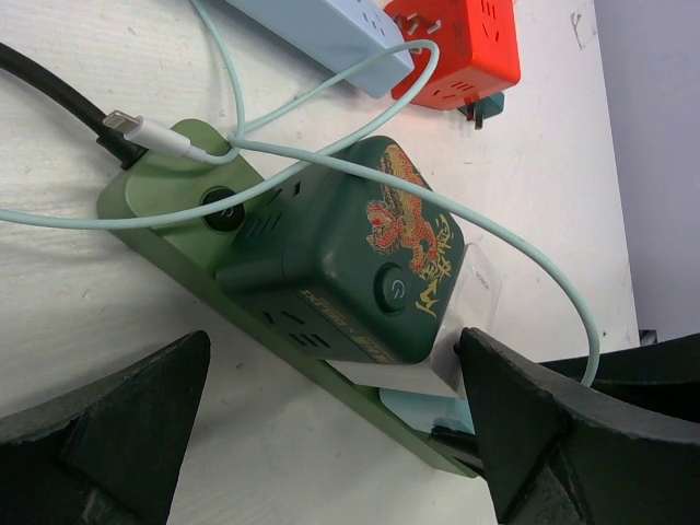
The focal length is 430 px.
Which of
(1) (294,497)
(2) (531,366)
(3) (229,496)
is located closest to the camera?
(2) (531,366)

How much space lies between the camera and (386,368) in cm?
15.2

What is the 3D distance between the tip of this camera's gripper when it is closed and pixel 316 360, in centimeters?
4.0

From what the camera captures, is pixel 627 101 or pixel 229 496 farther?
pixel 627 101

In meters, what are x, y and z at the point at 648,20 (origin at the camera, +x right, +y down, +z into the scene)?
(0.400, -0.338, 0.581)

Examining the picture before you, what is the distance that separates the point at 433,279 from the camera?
0.451ft

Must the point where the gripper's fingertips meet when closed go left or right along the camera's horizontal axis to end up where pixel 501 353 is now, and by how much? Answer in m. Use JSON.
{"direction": "right", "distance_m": 0.046}

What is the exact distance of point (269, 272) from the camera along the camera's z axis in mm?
120

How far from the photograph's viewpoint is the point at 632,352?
0.524 feet

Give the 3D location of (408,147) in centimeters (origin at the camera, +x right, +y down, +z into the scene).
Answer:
(3.3, -7.7, 27.5)

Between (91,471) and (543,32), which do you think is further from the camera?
(543,32)

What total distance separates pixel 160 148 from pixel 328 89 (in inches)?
4.98

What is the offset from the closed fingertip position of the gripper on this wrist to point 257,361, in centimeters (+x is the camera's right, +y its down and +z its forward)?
(-3.7, 1.8, 4.3)

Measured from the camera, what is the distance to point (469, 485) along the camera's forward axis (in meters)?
0.299

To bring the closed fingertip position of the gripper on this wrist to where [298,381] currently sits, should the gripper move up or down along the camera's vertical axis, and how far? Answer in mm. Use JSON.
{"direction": "down", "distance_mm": 31}

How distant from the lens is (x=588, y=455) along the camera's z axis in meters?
0.067

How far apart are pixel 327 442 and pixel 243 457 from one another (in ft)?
0.155

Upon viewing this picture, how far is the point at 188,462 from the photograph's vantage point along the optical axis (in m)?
0.168

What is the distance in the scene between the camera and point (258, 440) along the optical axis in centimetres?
18.9

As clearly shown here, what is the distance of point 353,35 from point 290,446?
194 millimetres

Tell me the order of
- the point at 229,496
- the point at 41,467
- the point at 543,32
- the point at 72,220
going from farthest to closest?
the point at 543,32
the point at 229,496
the point at 72,220
the point at 41,467

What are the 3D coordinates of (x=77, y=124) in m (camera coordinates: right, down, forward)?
(-0.099, -0.050, 0.149)

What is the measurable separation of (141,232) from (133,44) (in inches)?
3.11

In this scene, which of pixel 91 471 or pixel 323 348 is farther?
pixel 323 348

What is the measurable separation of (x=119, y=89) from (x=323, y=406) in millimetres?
165

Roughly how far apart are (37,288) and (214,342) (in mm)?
65

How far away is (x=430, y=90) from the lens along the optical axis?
0.854 ft
